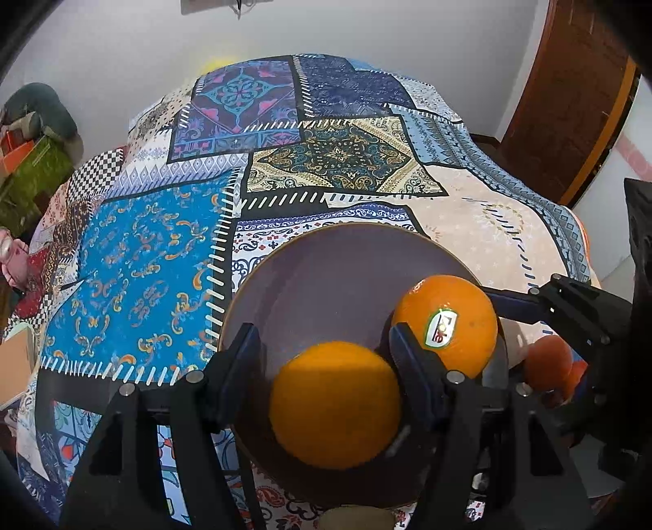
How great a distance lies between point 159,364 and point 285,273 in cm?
11.0

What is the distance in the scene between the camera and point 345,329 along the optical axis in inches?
6.14

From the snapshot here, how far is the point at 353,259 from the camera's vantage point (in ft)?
0.583

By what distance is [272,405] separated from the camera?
3.79 inches

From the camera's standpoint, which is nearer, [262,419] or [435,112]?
[262,419]

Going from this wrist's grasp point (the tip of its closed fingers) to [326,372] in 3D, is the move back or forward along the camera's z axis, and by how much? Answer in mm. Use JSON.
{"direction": "back", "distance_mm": 33}

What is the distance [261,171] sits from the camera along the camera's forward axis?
277 millimetres

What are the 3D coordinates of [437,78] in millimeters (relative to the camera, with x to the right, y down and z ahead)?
(707, -1178, 1161)

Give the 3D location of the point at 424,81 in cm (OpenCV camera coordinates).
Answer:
(61.2, -113.8, 117.8)

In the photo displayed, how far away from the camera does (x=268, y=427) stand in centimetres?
11.2

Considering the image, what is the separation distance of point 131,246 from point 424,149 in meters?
0.413

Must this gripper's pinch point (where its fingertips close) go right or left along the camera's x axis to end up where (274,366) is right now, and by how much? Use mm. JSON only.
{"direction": "left", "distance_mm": 31}

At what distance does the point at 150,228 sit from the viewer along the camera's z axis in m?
0.205

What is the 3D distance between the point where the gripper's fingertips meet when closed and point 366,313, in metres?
0.042

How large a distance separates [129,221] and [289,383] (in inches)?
12.06

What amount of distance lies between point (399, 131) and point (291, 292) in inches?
13.11

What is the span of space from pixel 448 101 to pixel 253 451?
76.56 inches

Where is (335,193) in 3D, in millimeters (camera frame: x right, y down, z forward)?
(8, -72, 255)

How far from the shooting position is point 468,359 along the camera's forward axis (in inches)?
4.21

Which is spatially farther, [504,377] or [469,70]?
[469,70]

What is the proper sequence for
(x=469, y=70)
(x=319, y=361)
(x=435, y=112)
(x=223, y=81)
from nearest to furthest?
(x=319, y=361)
(x=223, y=81)
(x=435, y=112)
(x=469, y=70)

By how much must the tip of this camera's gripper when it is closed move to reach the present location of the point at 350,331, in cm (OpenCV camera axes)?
(1.5, 0.9, 2.5)

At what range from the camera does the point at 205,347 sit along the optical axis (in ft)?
0.468

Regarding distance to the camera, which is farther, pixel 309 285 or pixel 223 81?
pixel 223 81

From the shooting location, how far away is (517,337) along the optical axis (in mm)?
165

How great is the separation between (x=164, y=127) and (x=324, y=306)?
37.4 centimetres

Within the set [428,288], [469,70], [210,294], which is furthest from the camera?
[469,70]
